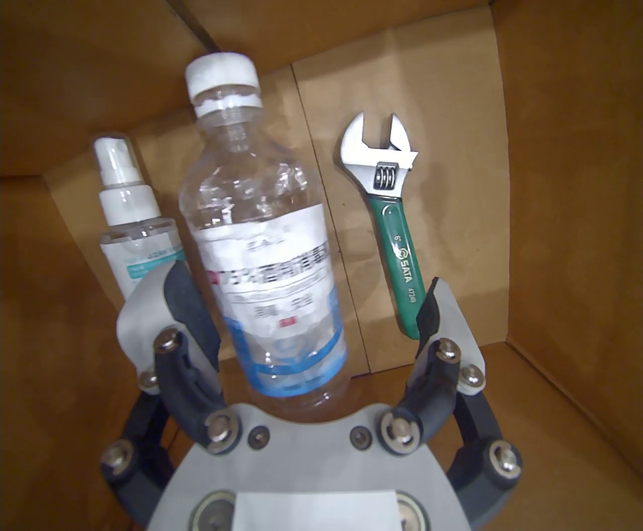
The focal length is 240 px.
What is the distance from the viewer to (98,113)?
0.11 metres

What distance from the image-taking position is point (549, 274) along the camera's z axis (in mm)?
133

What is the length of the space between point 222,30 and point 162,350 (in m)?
0.12

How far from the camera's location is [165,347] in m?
0.07

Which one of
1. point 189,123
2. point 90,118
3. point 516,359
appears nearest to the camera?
point 90,118

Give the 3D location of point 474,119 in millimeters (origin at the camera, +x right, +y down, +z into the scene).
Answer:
(95, -87, 135)

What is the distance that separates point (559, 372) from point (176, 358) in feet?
0.70

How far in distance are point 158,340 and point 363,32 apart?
0.551ft

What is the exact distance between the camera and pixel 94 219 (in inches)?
6.08

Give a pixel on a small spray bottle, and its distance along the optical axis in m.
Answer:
(133, 221), 0.126 m

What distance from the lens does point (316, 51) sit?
121mm

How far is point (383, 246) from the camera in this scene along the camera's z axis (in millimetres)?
156

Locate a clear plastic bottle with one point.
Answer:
(261, 252)

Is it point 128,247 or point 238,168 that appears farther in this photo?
point 128,247

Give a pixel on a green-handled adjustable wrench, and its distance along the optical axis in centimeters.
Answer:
(390, 210), 14.4 centimeters

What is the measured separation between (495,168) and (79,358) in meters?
0.29

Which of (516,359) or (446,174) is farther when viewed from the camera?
(516,359)

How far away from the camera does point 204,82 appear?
0.09 m

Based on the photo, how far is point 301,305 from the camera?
0.349 ft

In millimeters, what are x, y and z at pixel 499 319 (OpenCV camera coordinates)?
(145, 40, 181)
